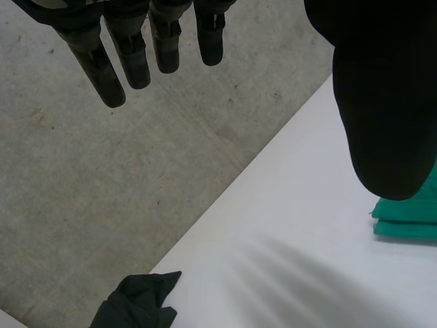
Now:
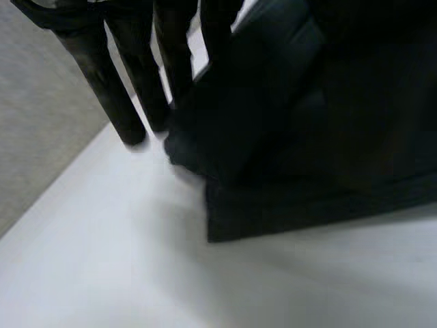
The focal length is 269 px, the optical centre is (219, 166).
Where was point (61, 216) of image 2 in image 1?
[208, 257]
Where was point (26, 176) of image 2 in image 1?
[180, 214]
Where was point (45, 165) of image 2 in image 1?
[193, 207]
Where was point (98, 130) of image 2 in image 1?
[232, 179]
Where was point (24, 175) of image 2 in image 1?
[179, 213]
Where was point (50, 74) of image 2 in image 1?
[201, 137]
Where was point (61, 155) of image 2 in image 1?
[204, 199]
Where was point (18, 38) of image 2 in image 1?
[185, 114]
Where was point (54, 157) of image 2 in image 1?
[199, 200]
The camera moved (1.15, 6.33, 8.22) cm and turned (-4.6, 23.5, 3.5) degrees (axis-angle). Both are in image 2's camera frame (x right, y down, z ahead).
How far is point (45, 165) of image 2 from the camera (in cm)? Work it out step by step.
In image 1: (193, 207)
Lens distortion: small
Without the rotation = (193, 207) rotated by (4.6, -23.5, -3.5) degrees = (73, 194)
Parallax in y = 194 - 165 = 29 px
Pixels from centre = 194 - 166 = 28 px
Depth = (focal length * move down - pixels from centre * move ahead) / parallax = (269 * 6.33 - 28 * 8.22) / 29 = (1702.77 - 230.16) / 29 = 1472.61 / 29 = 50.8 cm
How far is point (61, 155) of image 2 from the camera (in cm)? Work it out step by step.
In image 1: (204, 199)
Lens distortion: small
Without the rotation = (204, 199) rotated by (4.6, -23.5, -3.5) degrees = (86, 184)
Parallax in y = 184 - 155 = 29 px
Pixels from centre = 184 - 166 = 18 px
Depth = (focal length * move down - pixels from centre * move ahead) / parallax = (269 * 6.33 - 18 * 8.22) / 29 = (1702.77 - 147.96) / 29 = 1554.81 / 29 = 53.6 cm
